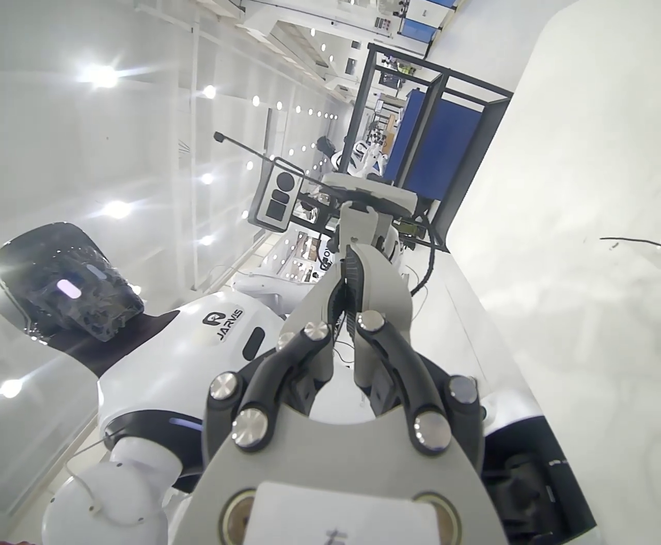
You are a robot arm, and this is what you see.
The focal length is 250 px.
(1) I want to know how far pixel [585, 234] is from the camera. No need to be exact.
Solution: 307 mm, roughly.
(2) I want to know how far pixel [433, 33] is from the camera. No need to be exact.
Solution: 4380 mm, roughly.
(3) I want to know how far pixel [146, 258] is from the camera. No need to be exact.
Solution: 3991 mm, roughly.
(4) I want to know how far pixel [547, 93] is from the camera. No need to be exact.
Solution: 456 mm, roughly.
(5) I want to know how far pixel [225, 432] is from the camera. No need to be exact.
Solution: 62 mm, roughly.
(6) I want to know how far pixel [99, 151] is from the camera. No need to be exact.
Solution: 2847 mm, roughly.
